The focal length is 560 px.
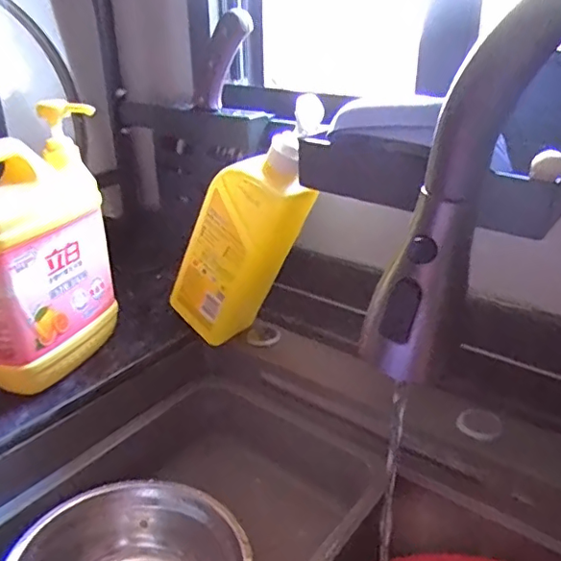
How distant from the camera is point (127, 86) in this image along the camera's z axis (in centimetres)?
68.9

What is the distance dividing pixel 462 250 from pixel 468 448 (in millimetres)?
272

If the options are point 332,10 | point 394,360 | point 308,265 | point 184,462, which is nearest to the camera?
point 394,360

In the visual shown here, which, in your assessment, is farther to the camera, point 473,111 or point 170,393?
point 170,393

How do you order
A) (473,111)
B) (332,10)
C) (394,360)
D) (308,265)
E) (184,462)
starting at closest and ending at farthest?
(473,111), (394,360), (184,462), (308,265), (332,10)

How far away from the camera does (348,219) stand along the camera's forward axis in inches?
25.48

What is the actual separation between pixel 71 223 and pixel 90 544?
0.913 ft

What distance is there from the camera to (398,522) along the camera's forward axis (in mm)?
586

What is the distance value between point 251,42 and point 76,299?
37.1 cm

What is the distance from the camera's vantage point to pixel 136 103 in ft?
2.24

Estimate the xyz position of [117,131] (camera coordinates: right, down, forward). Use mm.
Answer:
(-200, -184, 691)

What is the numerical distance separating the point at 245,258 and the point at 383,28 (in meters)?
0.53

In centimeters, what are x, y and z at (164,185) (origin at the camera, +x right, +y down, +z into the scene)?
(-14.2, -11.6, 68.6)

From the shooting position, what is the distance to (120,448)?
53.7cm

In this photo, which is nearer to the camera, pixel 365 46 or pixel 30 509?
pixel 30 509

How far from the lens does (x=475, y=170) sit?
24.7cm

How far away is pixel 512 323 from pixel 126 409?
1.282ft

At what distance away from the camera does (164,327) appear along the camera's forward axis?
605 millimetres

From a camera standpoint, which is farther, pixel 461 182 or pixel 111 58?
pixel 111 58

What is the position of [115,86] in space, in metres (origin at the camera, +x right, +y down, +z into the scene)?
(-0.205, -0.241, 0.697)

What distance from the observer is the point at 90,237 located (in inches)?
20.27

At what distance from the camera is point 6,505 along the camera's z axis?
1.521 ft

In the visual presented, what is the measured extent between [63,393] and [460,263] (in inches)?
14.97
